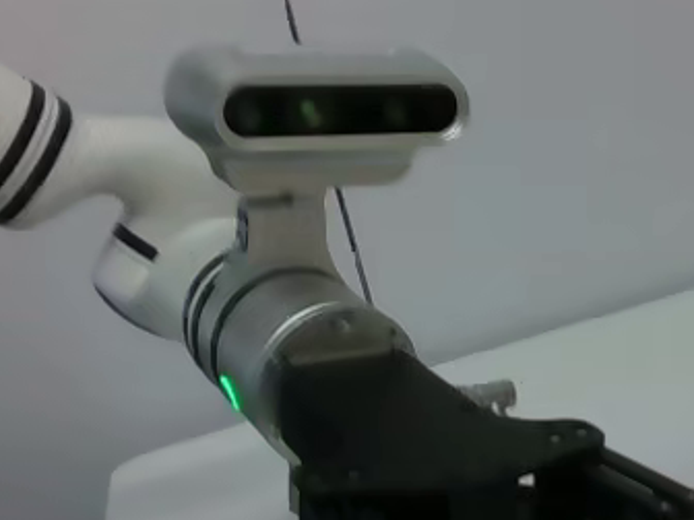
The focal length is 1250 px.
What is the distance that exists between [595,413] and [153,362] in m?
0.328

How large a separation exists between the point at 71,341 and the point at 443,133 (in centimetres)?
49.9

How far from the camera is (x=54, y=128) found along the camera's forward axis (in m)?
0.547

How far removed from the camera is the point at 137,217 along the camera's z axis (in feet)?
1.828

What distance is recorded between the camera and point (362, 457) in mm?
372

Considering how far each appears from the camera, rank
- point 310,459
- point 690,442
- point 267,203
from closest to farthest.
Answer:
point 310,459 < point 267,203 < point 690,442

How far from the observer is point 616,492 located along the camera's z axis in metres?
0.361

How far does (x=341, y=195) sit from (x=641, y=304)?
9.24 inches

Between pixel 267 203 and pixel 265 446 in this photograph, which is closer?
pixel 267 203

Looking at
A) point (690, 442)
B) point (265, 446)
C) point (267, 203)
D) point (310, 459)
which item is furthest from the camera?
point (265, 446)

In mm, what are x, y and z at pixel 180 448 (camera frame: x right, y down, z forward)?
(-112, 128, 854)

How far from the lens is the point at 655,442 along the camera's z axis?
2.056 feet

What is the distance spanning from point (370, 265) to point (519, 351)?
121mm

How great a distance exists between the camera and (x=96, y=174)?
0.555 meters

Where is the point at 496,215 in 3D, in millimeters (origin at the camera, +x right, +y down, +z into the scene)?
(107, -32, 890)

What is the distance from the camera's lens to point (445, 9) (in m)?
0.862

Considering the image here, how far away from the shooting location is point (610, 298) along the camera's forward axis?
2.989ft

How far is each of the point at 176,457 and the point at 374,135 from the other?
472 millimetres

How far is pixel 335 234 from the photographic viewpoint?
2.890 ft

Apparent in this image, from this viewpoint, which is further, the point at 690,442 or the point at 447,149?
the point at 447,149

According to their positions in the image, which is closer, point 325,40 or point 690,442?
point 690,442

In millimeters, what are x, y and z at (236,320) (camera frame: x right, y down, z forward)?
(-40, 22, 458)

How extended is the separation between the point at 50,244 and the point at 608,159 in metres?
0.389
